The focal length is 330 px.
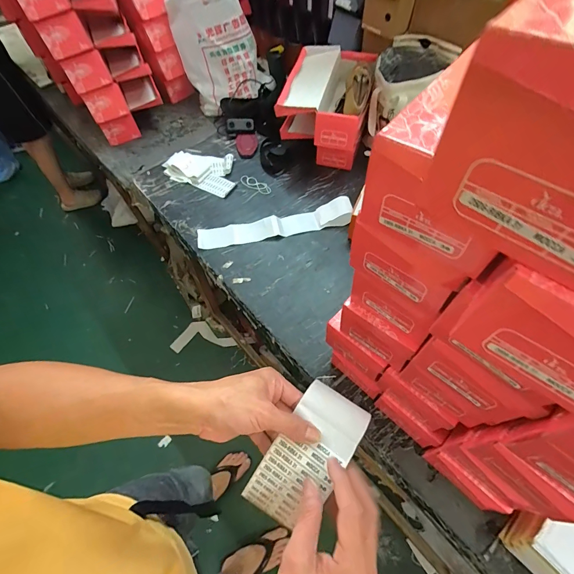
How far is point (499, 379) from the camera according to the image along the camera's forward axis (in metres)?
0.327

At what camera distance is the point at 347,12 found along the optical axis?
109.7cm

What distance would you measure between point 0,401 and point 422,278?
0.424 m

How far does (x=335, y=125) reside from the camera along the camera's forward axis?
3.176ft

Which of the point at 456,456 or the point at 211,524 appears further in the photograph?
the point at 211,524

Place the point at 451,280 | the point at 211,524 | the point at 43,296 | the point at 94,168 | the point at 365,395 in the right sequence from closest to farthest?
the point at 451,280
the point at 365,395
the point at 211,524
the point at 43,296
the point at 94,168

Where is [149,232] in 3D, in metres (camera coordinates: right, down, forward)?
(-0.800, -0.315, 1.915)

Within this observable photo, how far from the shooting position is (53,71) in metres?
1.582

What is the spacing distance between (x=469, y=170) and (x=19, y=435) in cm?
44.4

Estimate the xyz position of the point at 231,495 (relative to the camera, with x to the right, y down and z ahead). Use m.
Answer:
(-0.207, 0.777, 1.232)

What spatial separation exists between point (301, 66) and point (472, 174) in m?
1.141

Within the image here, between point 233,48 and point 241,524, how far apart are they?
5.862 ft

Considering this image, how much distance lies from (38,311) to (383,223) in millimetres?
2206

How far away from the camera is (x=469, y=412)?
452 millimetres

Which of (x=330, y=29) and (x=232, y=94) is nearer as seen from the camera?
(x=330, y=29)

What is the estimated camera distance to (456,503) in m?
0.602

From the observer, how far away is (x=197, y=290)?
1.683m

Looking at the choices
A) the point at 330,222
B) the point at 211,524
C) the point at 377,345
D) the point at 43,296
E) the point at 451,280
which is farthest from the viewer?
the point at 43,296

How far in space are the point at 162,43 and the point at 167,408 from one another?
149.8 centimetres

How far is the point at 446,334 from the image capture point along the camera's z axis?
0.342 meters

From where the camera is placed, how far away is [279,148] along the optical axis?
47.07 inches

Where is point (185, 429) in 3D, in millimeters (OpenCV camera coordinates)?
(-103, 145, 335)
